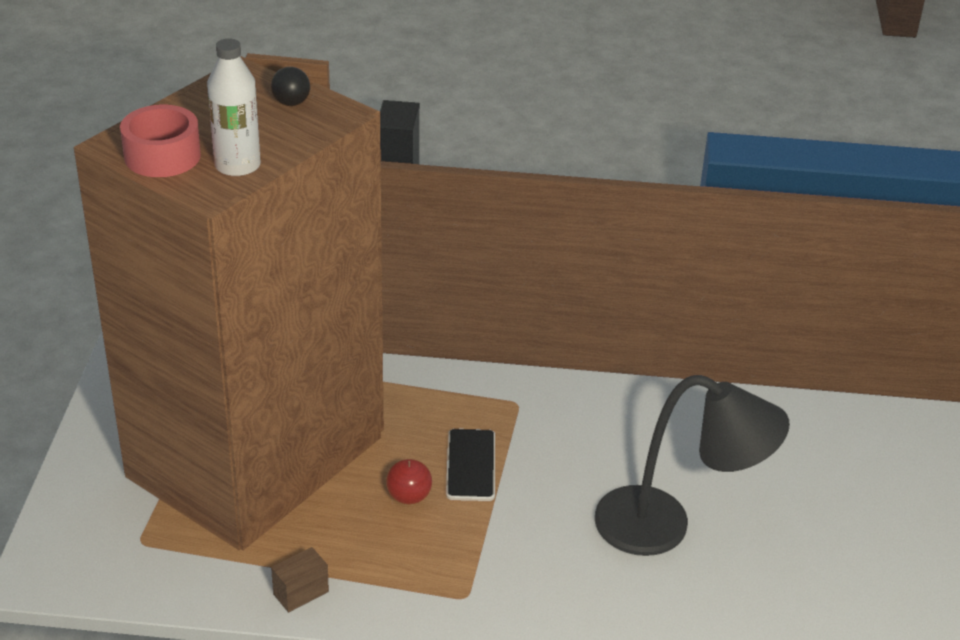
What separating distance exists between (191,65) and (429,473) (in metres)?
2.723

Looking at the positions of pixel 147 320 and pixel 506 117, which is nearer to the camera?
pixel 147 320

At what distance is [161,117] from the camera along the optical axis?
81.29 inches

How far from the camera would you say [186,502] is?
2352 mm

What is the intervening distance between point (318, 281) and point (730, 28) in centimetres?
317.8

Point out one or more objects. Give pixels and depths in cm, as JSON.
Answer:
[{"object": "ball", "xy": [290, 86], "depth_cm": 212.5}]

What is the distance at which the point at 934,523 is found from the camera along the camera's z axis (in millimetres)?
2410

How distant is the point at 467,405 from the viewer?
258.6 cm

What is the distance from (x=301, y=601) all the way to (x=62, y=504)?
1.385ft

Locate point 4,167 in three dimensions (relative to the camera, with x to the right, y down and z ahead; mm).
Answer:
(-1300, -417, 4341)

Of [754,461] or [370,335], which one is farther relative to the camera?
[370,335]

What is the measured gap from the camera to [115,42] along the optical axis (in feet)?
16.051

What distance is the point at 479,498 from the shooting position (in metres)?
2.413

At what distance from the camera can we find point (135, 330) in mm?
2195

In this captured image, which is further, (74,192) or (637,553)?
(74,192)

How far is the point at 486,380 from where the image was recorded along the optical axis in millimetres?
2638

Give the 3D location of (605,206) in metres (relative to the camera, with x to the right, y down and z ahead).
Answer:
(0.220, -0.199, 2.779)

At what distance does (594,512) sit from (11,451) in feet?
5.278
